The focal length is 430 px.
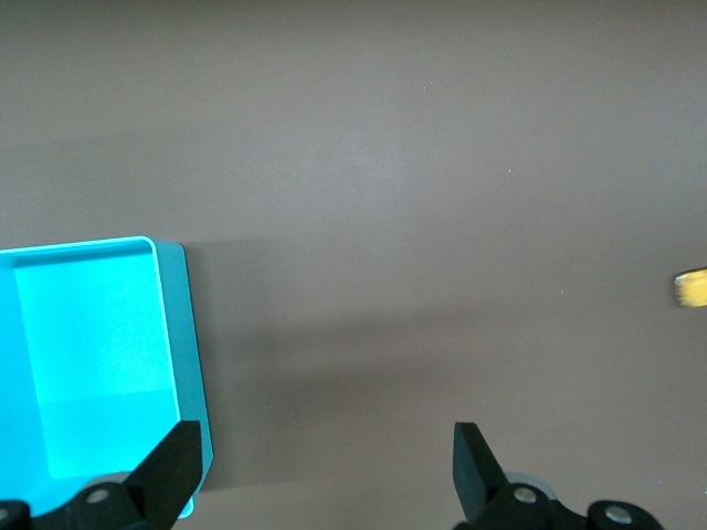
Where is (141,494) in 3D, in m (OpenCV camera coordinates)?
(-0.057, 0.059, 0.112)

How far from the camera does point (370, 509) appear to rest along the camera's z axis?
587 mm

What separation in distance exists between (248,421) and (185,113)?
0.407 metres

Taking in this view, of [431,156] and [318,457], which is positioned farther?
[318,457]

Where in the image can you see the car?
(693,287)

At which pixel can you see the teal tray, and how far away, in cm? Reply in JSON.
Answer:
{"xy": [182, 332], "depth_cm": 50.4}

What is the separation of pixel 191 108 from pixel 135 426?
0.420 m

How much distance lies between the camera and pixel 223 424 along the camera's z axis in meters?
0.572

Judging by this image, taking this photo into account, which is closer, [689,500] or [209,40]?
[209,40]

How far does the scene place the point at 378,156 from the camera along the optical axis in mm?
543

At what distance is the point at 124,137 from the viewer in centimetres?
53.5

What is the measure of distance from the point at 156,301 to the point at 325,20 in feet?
1.358

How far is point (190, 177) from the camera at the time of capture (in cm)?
54.1

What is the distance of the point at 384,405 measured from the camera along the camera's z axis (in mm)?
574

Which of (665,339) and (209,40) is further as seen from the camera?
(665,339)

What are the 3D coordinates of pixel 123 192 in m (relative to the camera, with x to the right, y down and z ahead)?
(-0.297, -0.098, 0.541)

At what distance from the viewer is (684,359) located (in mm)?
575

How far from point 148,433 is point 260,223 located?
316 millimetres

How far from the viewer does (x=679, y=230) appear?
55.8 centimetres
